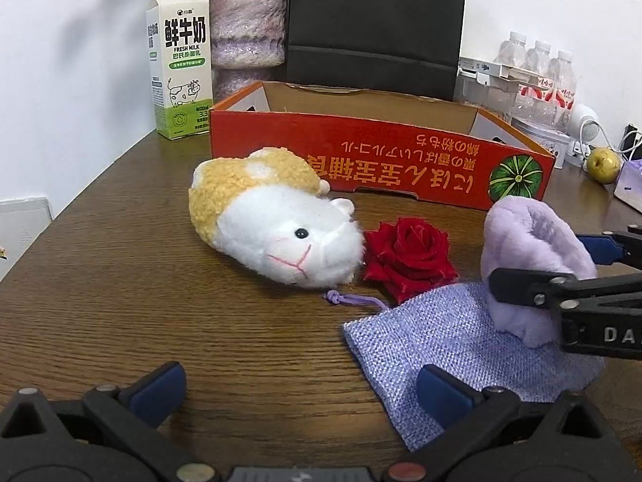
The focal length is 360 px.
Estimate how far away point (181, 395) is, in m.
0.134
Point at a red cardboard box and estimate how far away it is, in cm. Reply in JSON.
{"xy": [429, 149], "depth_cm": 28.2}
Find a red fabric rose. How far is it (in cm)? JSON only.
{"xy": [407, 251], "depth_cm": 20.1}
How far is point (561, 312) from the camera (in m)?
0.115
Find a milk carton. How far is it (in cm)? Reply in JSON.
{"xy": [179, 13], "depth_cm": 35.3}
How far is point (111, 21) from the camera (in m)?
0.463
